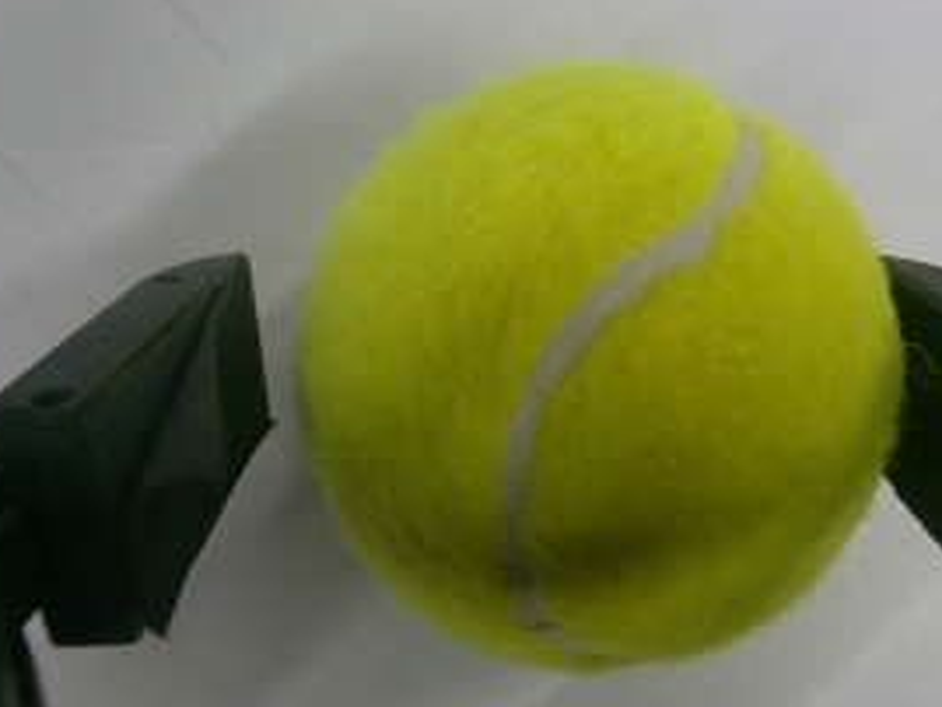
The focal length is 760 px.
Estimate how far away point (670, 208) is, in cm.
6.4
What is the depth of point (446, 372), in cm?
6.5
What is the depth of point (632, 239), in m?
0.06
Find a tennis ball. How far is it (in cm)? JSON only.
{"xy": [600, 351], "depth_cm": 6.0}
